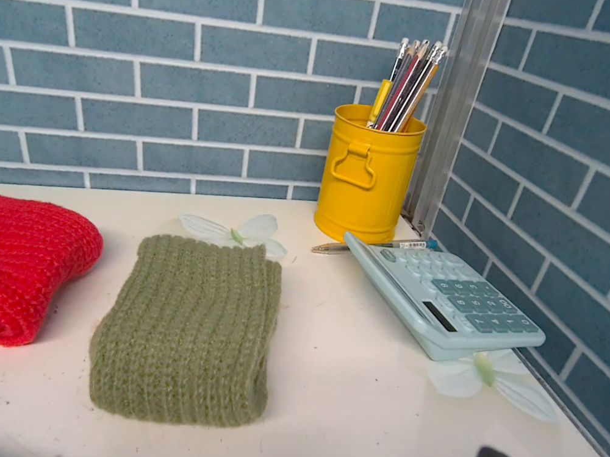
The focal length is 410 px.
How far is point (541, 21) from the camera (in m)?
0.396
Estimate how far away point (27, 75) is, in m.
0.434
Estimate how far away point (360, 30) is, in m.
0.463
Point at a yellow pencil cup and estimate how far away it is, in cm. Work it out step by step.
Pixel: (369, 157)
Edges: (325, 165), (407, 188)
Size in pixels = sqrt((407 - 325)**2 + (188 - 165)**2) = 85 px
True size ~ 8.8 cm
Depth = focal length * true size / size in pixels = 410 * 8.8 / 85 = 42.4 cm
